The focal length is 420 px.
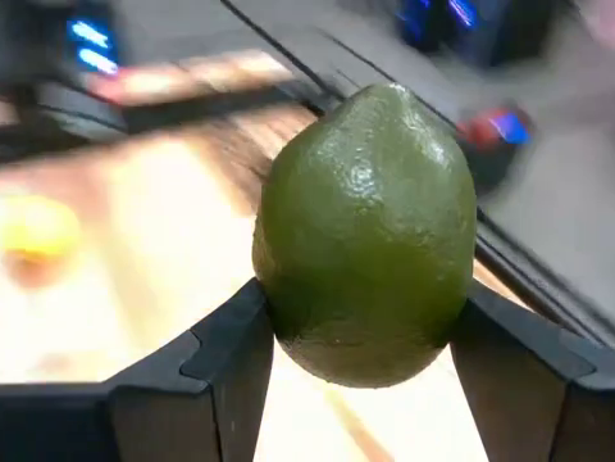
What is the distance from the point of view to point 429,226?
7.5 centimetres

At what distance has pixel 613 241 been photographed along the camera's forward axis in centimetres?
178.0

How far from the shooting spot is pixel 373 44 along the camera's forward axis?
313.7 centimetres

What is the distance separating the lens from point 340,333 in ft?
0.265

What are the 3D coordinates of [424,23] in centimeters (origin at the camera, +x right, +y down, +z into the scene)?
(85.1, -150.0, 296.4)

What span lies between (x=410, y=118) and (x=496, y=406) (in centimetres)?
5.7

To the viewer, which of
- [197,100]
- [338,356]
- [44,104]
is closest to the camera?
[338,356]

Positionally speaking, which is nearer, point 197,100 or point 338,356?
point 338,356

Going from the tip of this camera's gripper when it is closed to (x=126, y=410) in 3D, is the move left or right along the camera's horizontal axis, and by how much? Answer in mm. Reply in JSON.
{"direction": "left", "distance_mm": 34}

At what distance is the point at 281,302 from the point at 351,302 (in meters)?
0.015

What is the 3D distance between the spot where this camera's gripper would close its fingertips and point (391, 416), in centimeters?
26.6

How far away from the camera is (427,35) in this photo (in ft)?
9.788

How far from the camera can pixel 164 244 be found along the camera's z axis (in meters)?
0.440

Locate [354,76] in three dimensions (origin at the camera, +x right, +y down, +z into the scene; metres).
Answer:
(0.302, -0.990, 2.660)

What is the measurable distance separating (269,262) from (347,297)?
1.8 centimetres

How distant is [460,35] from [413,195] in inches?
135.49

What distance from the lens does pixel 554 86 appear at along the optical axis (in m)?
2.969

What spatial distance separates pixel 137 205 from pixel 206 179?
88mm

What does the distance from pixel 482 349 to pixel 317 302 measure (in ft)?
0.116

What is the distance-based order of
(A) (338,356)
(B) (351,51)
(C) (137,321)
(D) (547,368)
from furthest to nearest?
(B) (351,51)
(C) (137,321)
(A) (338,356)
(D) (547,368)

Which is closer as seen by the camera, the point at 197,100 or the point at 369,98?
the point at 369,98

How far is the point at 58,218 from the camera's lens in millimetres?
447

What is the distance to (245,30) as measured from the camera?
292.4 cm

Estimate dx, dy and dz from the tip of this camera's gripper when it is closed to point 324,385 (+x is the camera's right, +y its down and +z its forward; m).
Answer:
(-0.002, 0.110, 0.239)

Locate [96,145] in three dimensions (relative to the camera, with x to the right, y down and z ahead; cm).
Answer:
(-26.5, -10.8, 53.9)

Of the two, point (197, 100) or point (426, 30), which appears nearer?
point (197, 100)

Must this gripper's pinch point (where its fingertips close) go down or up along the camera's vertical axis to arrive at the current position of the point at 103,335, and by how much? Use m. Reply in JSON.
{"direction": "down", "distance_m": 0.070}
